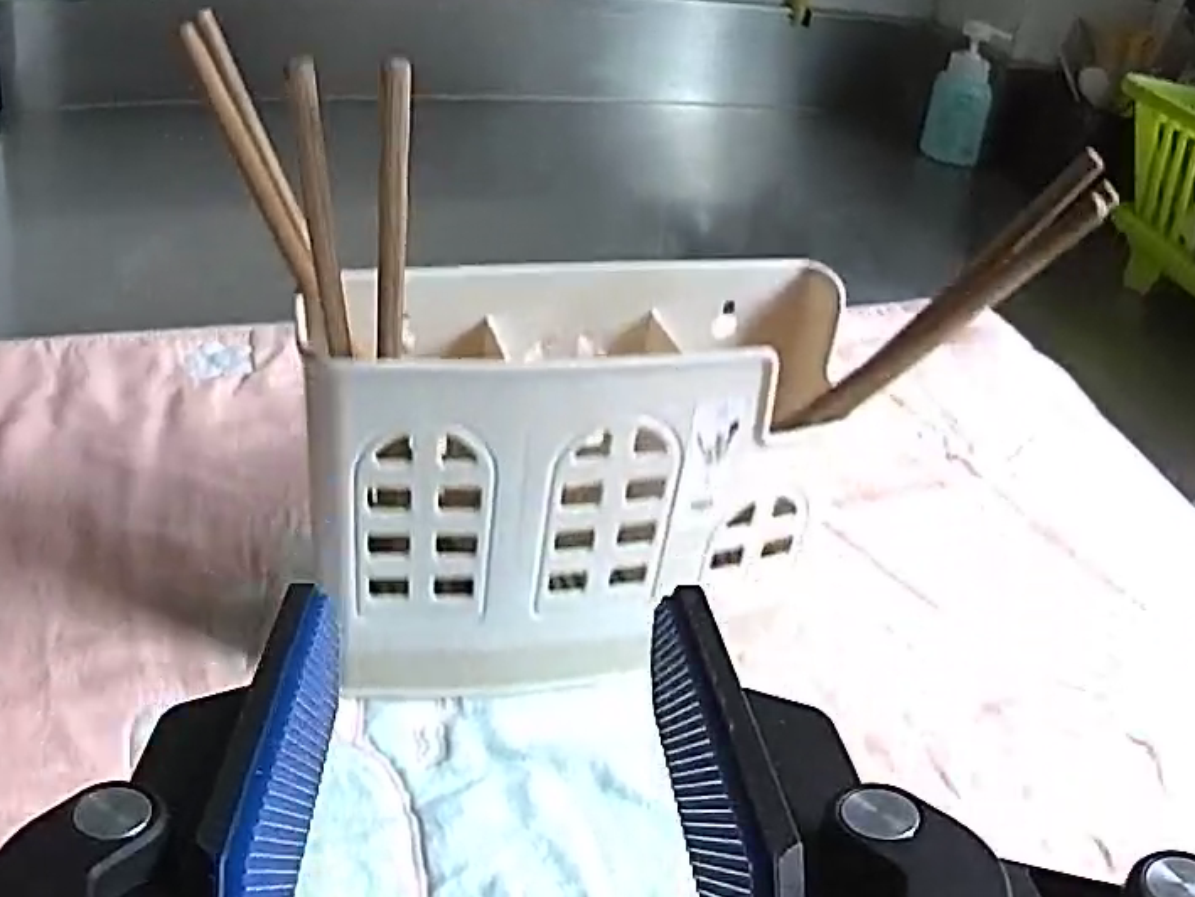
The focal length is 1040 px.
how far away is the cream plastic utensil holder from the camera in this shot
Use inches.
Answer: Estimated at 12.9 in.
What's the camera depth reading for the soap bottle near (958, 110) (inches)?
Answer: The depth is 41.5 in.
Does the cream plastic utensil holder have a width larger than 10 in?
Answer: no
